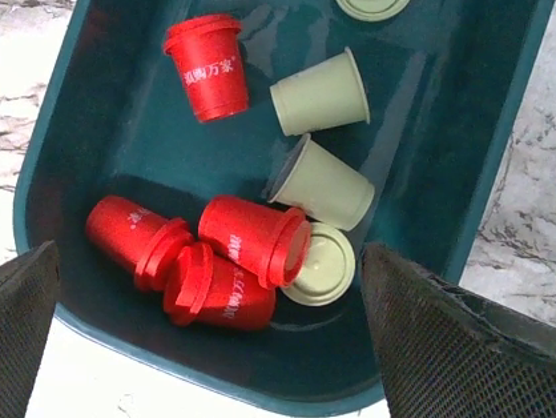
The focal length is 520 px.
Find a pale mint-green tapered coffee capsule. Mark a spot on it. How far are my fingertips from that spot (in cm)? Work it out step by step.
Where the fingertips would meet: pixel (197, 260), depth ≈ 14.9 cm
Pale mint-green tapered coffee capsule: pixel (322, 97), depth ≈ 22.2 cm
Forward = object depth - fingertip depth = 22.2 - 14.9 = 7.3 cm
Right of the fingertips ≈ 5.0 cm
Down from the fingertips ≈ -6.0 cm
Total distance = √(forward² + right² + down²) = √(7.3² + 5.0² + (-6.0)²) = 10.7 cm
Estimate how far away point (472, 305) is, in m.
0.097
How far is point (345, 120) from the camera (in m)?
0.226
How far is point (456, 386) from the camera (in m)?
0.090
